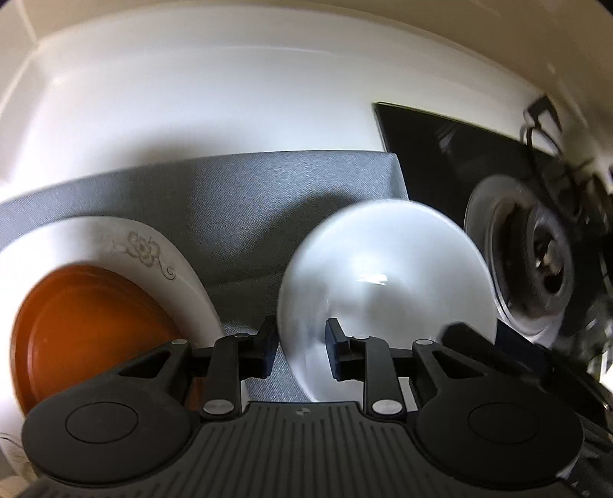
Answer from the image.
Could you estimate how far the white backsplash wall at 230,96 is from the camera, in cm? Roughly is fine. 21 cm.
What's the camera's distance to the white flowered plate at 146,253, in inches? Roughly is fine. 5 in.
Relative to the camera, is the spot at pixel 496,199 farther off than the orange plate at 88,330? Yes.
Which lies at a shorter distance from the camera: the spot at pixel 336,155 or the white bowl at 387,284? The white bowl at 387,284.
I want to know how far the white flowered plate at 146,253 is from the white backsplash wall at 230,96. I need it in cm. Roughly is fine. 16 cm.
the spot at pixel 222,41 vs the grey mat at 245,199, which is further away The spot at pixel 222,41.
